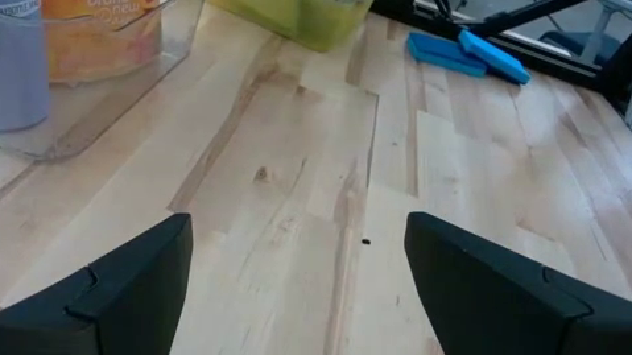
Does a forward translation of 100 cm leave the gripper's fingertips short of the point level with the yellow tray located at (314, 19)?

no

Is the gripper located left or right of the yellow tray located at (314, 19) in the camera view?

left

